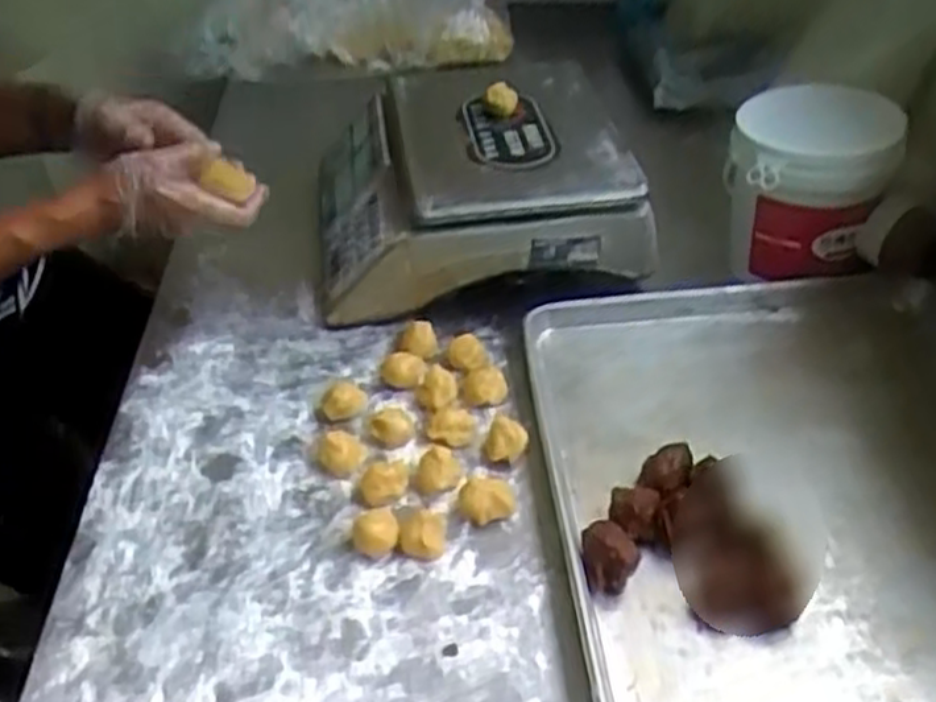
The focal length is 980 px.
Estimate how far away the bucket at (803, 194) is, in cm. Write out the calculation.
Edges: (814, 83), (814, 276)
Actual span ≈ 18.7 cm
Span in the image = 276 − 83 = 193 px
Distance from the camera = focal length × actual span ÷ span in the image = 980 × 18.7 ÷ 193 = 95.0 cm
